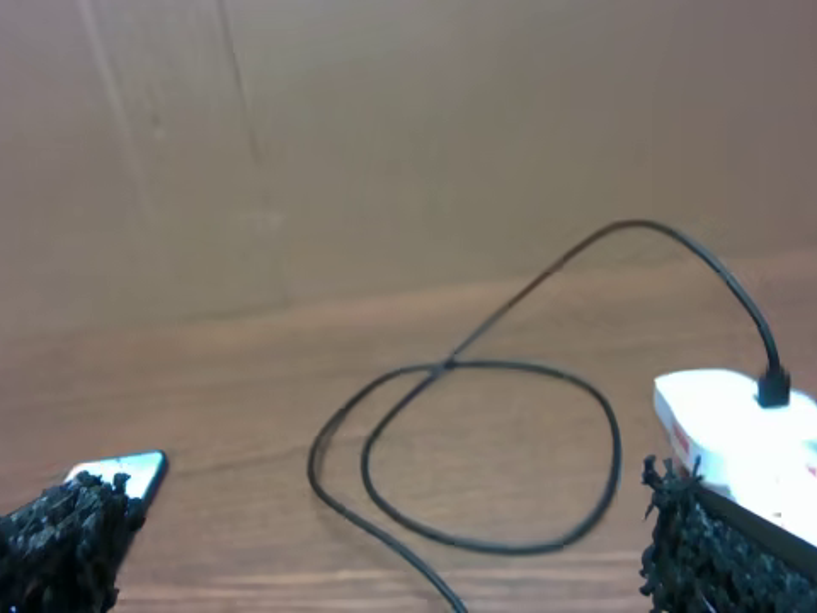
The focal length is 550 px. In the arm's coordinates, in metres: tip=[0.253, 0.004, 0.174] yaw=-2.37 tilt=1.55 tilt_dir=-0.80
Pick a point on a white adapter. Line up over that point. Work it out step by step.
White adapter: pixel (758, 448)
Where the gripper would land: below the image
Error right in the image ≈ 0.163 m
Error up in the image ≈ 0.147 m
Image right, in the arm's axes = (cos(yaw), sin(yaw)) = (cos(-2.37), sin(-2.37)) = (-0.717, -0.697)
Image up, in the arm's axes = (-sin(yaw), cos(yaw)) = (0.697, -0.717)
Move = error right × image right + error up × image up = 0.163 × (-0.717, -0.697) + 0.147 × (0.697, -0.717) = (-0.014, -0.219) m
Goal = tip + move = (0.253, 0.004) + (-0.014, -0.219) = (0.239, -0.215) m
Distance to move = √((-0.014)² + (-0.219)²) = 0.219 m
Lined up already (within 0.02 m)? 0.219 ≥ 0.02, so no
